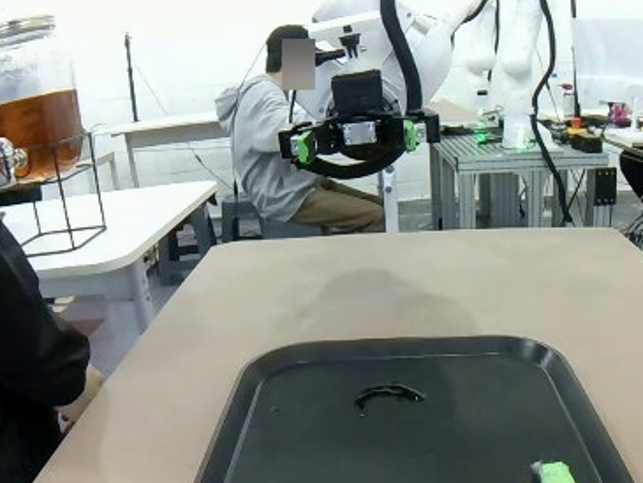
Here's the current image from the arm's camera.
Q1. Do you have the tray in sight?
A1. Yep

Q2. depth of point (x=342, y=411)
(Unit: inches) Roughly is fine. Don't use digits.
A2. Eighteen inches

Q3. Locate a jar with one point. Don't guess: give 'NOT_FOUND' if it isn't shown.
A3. (x=32, y=97)

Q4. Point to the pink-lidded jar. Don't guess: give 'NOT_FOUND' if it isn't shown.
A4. NOT_FOUND

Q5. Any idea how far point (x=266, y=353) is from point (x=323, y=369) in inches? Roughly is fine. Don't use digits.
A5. Two inches

